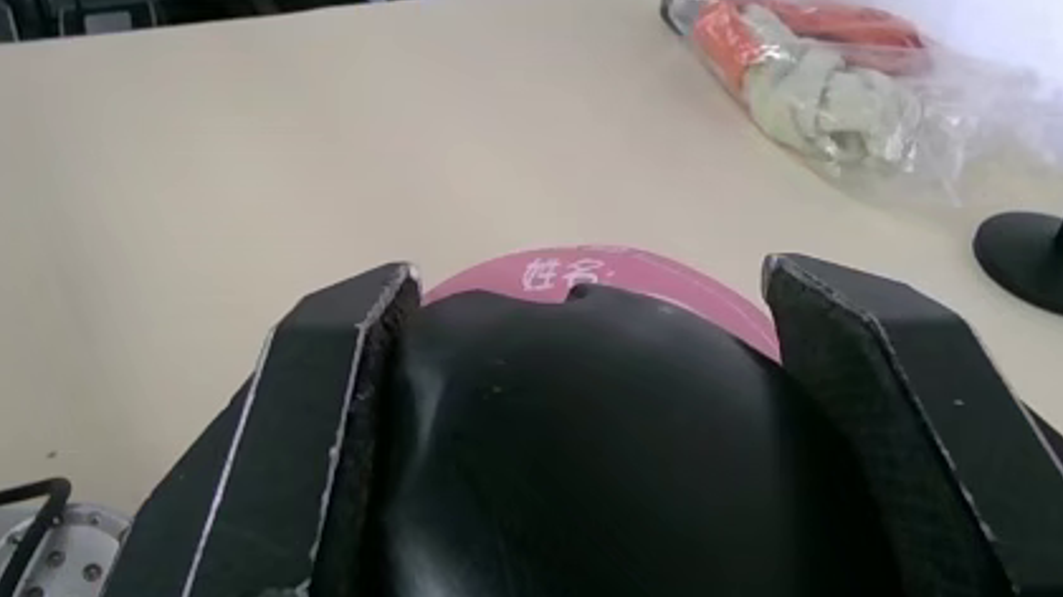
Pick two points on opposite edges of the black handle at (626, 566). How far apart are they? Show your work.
Actual span ≈ 3.7 cm
Opposite edges: (360, 566), (894, 566)
Span in pixels = 894 − 360 = 534 px
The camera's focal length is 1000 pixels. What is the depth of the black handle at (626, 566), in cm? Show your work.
Distance = focal length × actual span / span in pixels = 1000 × 3.7 / 534 = 6.9 cm
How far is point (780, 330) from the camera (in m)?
0.095
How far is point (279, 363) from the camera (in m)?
0.074
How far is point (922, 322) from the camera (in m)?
0.073
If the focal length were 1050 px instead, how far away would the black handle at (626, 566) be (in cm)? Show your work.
Distance = focal length × actual span / span in pixels = 1050 × 3.7 / 534 = 7.3 cm
